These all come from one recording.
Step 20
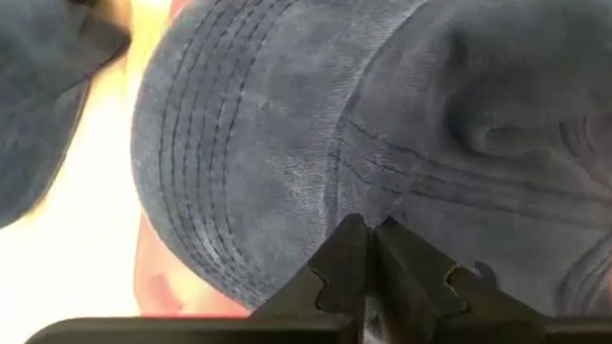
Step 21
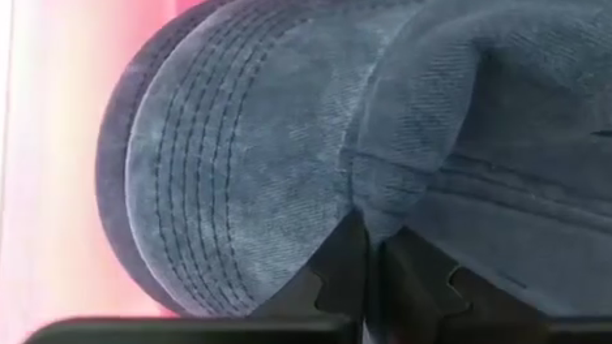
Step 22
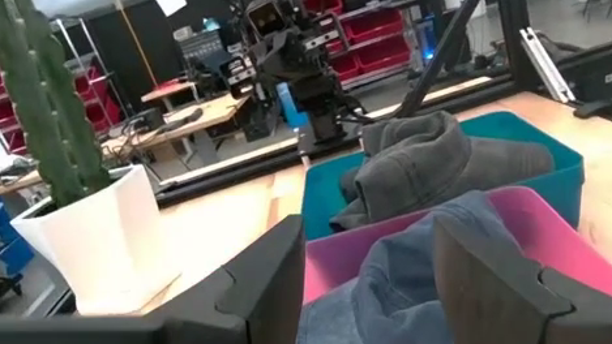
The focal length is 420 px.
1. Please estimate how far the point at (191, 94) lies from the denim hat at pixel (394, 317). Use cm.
~365.2 centimetres
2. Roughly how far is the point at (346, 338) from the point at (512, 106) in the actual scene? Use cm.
Roughly 60.8 centimetres.
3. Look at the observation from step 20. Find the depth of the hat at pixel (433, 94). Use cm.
11.7 centimetres, roughly.
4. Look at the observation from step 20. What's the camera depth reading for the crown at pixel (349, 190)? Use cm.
12.1 centimetres.
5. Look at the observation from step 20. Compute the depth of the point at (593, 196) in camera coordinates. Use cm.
It's about 12.6 centimetres away.
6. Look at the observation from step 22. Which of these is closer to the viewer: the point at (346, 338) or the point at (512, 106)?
Looks like the point at (346, 338).
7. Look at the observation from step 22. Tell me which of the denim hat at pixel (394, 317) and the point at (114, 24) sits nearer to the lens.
That would be the denim hat at pixel (394, 317).
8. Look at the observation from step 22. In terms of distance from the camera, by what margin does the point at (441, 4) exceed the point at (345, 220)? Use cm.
Close to 294.5 centimetres.
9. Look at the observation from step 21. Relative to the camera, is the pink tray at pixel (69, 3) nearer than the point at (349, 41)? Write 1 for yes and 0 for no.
0
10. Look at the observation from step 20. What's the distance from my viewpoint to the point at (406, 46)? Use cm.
I'd estimate 11.7 centimetres.
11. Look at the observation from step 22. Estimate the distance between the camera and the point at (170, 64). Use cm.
The camera is 462.0 centimetres from the point at (170, 64).
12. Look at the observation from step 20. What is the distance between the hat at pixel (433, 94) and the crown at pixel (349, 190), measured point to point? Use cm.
That's roughly 3.6 centimetres.
